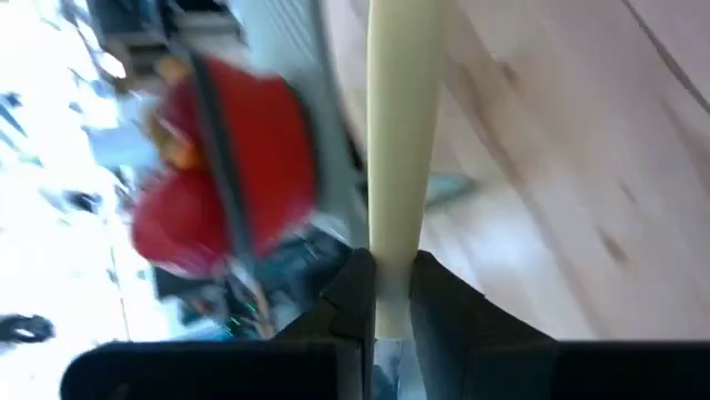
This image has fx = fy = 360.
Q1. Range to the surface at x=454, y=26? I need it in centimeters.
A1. ~30.3cm

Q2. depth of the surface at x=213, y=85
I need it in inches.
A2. ~9.4in

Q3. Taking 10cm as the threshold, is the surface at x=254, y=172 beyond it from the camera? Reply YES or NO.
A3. YES

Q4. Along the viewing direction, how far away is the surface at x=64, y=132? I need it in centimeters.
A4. ~250.1cm

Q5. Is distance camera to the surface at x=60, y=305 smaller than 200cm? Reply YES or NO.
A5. NO

